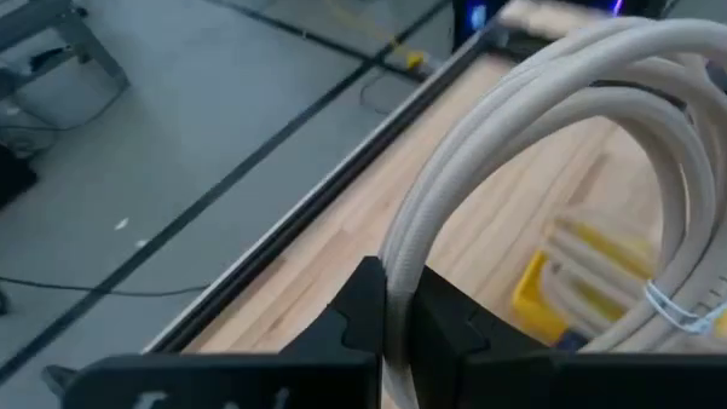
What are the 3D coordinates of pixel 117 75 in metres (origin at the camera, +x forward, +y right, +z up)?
(2.372, -1.507, 0.790)

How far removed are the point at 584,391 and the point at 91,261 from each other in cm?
197.1

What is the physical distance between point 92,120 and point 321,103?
134.5 centimetres

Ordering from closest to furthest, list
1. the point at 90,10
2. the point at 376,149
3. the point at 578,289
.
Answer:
the point at 578,289 → the point at 376,149 → the point at 90,10

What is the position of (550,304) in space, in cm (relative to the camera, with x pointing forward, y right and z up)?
(33.6, 16.1, -8.6)

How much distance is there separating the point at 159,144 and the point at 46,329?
97.6cm

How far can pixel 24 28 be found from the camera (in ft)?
6.59

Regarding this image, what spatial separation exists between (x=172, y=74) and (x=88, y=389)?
2.74m

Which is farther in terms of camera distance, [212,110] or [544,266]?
[212,110]

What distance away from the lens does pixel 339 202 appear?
541 millimetres

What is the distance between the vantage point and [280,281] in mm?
483

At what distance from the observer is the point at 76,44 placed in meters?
2.30

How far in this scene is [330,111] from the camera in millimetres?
1984

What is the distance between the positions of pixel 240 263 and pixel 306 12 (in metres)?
2.53

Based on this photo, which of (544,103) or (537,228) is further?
(537,228)

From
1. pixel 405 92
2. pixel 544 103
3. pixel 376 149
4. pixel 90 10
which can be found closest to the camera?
pixel 544 103

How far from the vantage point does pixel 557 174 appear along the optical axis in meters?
0.52

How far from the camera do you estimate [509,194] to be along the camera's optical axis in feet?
1.67

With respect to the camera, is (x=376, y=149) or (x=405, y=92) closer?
(x=376, y=149)

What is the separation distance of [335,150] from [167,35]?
176.5cm

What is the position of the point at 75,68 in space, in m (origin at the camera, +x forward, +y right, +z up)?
(2.577, -1.924, 0.909)

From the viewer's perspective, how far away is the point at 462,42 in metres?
1.35

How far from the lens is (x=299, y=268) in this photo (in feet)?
1.61
